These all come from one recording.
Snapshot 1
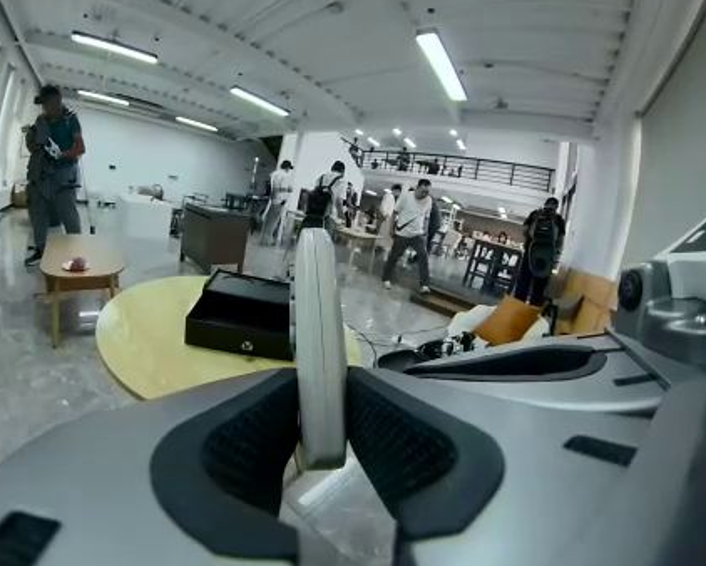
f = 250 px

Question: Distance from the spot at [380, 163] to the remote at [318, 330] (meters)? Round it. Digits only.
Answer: 5.7

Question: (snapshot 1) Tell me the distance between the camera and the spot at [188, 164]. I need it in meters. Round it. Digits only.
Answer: 4.4

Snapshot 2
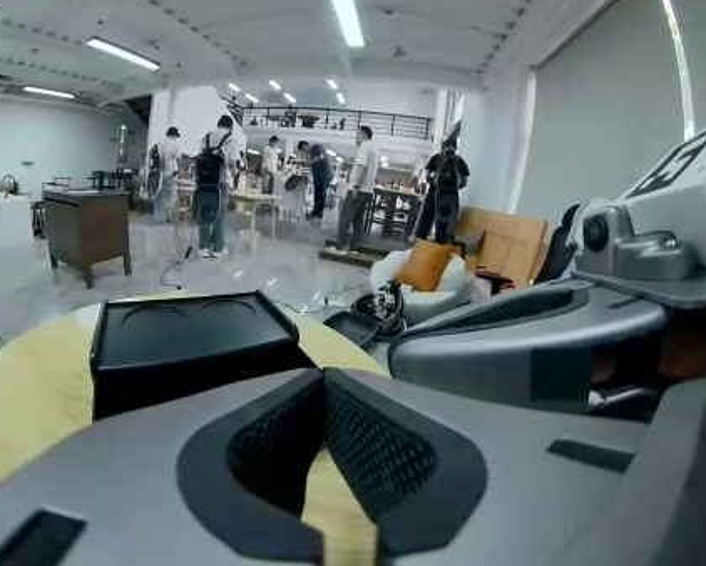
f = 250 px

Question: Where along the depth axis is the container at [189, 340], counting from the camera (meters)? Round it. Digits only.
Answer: 0.3

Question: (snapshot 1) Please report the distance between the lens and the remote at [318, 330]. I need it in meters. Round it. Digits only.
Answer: 0.1

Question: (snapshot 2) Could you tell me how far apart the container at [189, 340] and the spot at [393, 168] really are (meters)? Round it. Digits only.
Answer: 5.4

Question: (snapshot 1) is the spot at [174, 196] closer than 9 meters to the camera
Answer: yes

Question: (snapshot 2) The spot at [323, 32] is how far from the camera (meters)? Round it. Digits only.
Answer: 2.4

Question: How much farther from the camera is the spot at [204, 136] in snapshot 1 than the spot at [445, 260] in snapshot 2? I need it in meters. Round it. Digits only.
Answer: 1.9

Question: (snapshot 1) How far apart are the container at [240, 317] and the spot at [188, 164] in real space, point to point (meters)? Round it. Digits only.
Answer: 5.7

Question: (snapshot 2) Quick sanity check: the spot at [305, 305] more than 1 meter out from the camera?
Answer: yes

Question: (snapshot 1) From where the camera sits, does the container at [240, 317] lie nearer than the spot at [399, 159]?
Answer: yes

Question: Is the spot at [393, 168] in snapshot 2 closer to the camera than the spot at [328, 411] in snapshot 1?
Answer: no

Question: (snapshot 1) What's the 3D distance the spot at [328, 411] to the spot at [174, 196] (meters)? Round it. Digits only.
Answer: 6.1

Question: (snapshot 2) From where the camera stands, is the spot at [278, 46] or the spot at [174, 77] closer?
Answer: spot at [278, 46]

